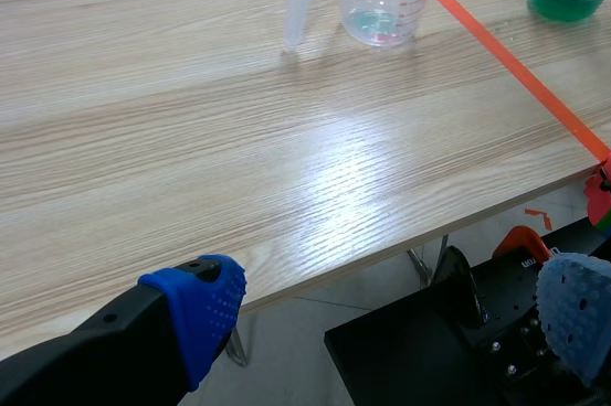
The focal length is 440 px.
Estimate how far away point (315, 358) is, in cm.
97.6
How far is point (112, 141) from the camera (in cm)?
31.6
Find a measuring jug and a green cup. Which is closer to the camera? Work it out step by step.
Measuring jug: at (381, 13), depth ≈ 37.8 cm
Green cup: at (568, 2), depth ≈ 44.4 cm
Comparison: 37.8 < 44.4
Closer: measuring jug
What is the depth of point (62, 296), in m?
0.253
